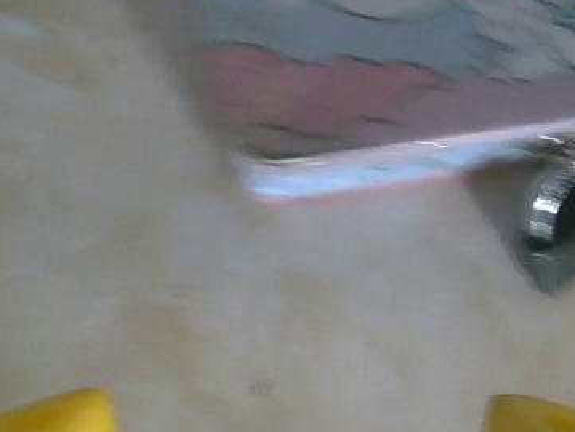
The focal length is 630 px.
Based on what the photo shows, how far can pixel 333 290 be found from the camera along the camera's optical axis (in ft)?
0.628

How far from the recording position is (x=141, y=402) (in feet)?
0.608

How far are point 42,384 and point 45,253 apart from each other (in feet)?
0.124

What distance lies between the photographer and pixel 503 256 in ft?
0.640

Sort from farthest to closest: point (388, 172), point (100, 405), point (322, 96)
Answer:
1. point (388, 172)
2. point (322, 96)
3. point (100, 405)

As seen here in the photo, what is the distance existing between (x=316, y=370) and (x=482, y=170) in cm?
8.0

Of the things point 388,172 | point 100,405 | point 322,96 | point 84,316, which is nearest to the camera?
point 100,405

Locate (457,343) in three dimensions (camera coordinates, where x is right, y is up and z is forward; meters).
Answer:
(0.052, -0.039, 0.192)

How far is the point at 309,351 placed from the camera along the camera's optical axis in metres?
0.189

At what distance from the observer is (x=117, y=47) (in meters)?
0.196

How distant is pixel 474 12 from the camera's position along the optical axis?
0.125 meters

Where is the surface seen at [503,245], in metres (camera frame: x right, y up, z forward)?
(0.068, -0.009, 0.195)

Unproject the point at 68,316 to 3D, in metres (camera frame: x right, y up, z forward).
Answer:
(-0.064, -0.029, 0.187)

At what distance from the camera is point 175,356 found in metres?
0.187

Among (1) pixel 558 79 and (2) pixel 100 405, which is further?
(1) pixel 558 79

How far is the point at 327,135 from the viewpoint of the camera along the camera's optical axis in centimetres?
12.0

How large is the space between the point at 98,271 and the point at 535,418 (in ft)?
0.458

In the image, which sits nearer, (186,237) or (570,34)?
(570,34)

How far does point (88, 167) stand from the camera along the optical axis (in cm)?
19.1

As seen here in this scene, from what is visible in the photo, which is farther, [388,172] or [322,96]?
[388,172]

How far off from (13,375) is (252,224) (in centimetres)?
8.1

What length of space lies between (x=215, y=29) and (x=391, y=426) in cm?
12.7

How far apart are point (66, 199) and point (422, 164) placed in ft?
0.347
